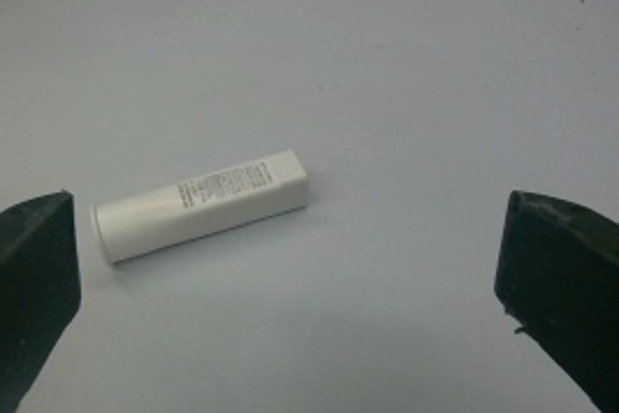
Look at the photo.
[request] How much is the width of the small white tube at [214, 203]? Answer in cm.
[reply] 2.3 centimeters
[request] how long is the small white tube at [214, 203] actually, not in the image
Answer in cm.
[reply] 8.4 centimeters
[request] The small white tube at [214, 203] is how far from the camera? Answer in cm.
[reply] 20.0 centimeters
